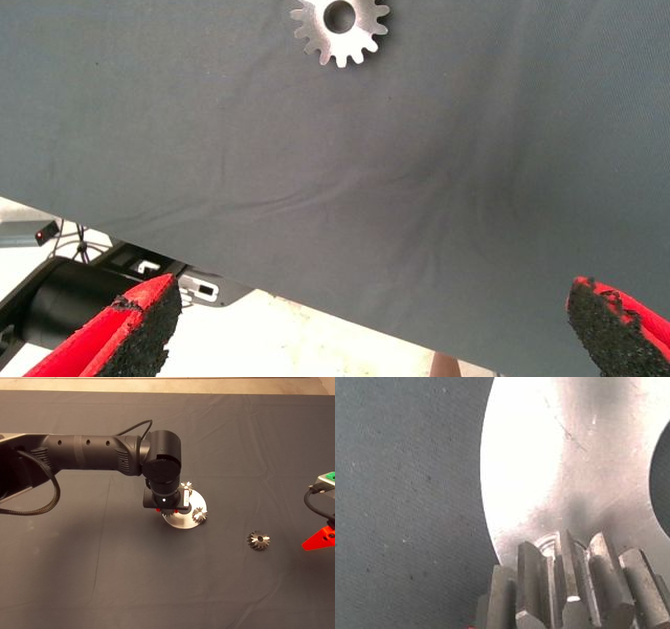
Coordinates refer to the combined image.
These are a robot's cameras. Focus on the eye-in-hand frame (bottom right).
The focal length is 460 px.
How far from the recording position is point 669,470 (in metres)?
0.124

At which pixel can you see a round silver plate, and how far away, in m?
(559, 431), 0.116 m

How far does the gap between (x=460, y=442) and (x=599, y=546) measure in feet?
0.164

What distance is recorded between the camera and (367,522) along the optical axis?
0.130 m

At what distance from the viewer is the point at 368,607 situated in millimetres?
137

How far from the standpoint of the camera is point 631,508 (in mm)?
122

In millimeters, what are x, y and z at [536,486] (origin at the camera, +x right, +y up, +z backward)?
(9, 4, -120)

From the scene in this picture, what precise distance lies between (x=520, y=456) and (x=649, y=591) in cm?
5.2

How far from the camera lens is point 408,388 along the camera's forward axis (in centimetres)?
12.0

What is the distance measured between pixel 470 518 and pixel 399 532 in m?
0.021

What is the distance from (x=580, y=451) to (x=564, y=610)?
0.182 feet

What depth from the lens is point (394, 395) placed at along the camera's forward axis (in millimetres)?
121

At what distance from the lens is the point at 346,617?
0.452ft

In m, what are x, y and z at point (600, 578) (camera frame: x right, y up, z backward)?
(0.017, -0.014, -0.080)

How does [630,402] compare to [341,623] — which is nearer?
[630,402]

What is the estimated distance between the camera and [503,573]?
0.314ft

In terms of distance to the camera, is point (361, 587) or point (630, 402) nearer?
point (630, 402)
